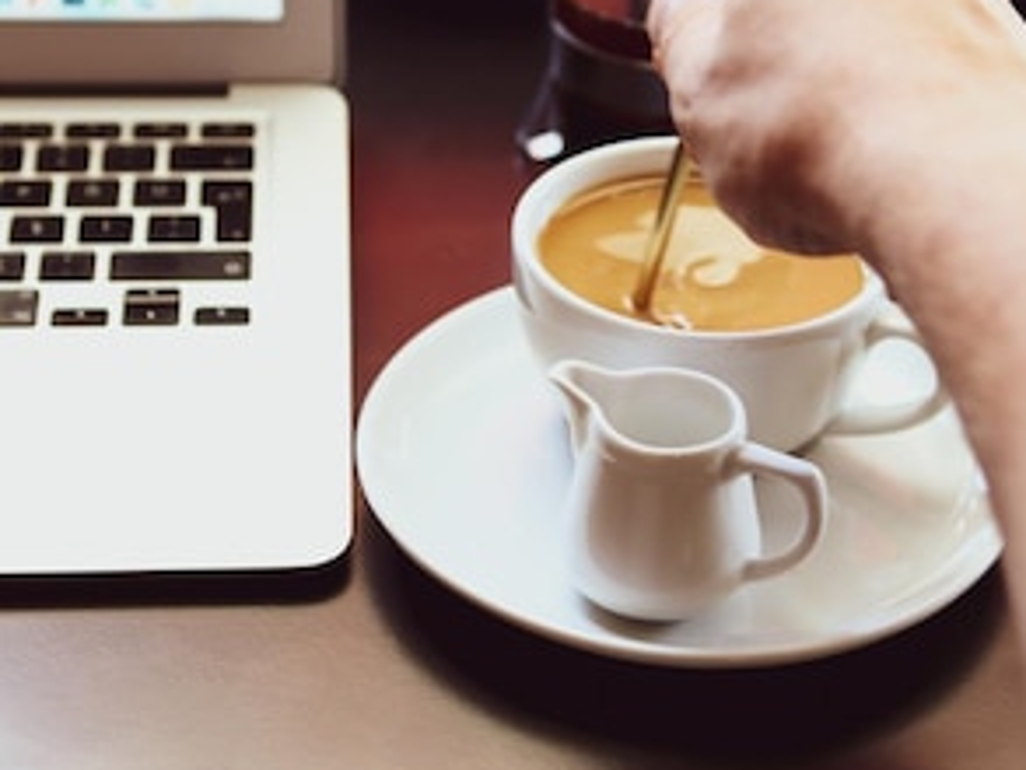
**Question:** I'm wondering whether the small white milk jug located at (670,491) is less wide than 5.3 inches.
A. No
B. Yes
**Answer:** B.

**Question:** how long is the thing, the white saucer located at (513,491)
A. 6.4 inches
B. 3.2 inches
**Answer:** A.

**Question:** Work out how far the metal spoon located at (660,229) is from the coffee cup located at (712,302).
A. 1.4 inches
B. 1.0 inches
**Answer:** B.

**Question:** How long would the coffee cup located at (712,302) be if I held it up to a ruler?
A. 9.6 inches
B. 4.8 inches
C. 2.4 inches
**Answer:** B.

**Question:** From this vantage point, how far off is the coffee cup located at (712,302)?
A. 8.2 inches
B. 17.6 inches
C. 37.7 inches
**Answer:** C.

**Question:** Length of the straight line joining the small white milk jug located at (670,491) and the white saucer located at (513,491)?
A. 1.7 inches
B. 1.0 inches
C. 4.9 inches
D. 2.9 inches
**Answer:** D.

